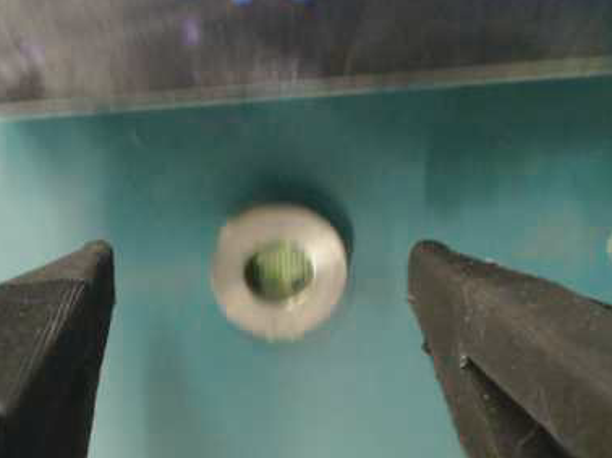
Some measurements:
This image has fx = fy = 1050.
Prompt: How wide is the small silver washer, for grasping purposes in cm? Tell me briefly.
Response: About 2.3 cm, judging by the image.

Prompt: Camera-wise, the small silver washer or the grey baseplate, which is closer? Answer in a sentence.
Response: The grey baseplate is nearer the lens.

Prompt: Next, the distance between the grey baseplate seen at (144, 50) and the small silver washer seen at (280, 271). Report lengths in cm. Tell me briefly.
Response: ~5.1 cm

